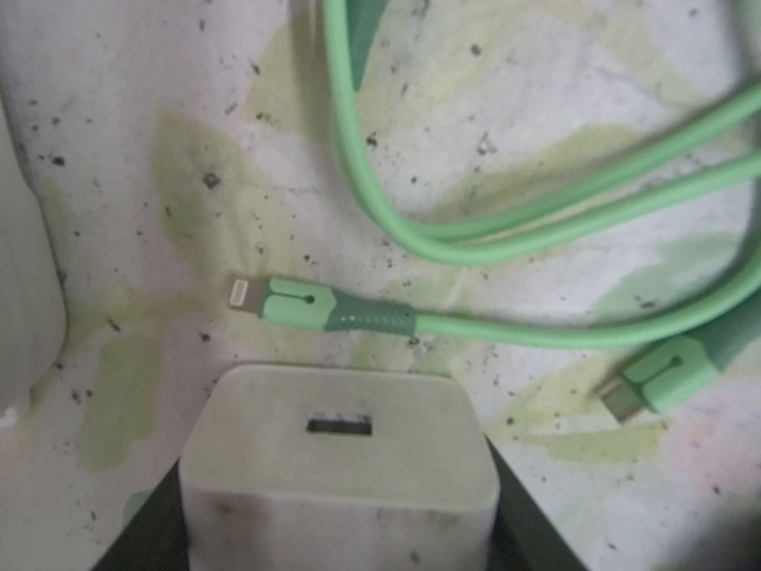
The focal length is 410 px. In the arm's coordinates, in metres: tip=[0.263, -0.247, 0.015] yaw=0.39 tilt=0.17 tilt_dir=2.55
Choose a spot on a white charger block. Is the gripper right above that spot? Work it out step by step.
White charger block: pixel (338, 474)
Where the gripper would land: (340, 457)
Offset right in the picture ≈ 0.002 m
Offset up in the picture ≈ 0.020 m (as if seen from straight overhead; perspective puts the point's pixel below the landing spot)
Picture right, in the arm's axes = (cos(yaw), sin(yaw)) = (cos(0.39), sin(0.39)) = (0.925, 0.380)
Picture up, in the arm's axes = (-sin(yaw), cos(yaw)) = (-0.380, 0.925)
Move = offset right · picture right + offset up · picture up = 0.002 · (0.925, 0.380) + 0.020 · (-0.380, 0.925) = (-0.006, 0.019) m
Target = tip + move = (0.263, -0.247) + (-0.006, 0.019) = (0.257, -0.228) m
Length of the move = √((-0.006)² + 0.019²) = 0.01992 m
Lined up (within 0.02 m)? 0.01992 < 0.02, so yes
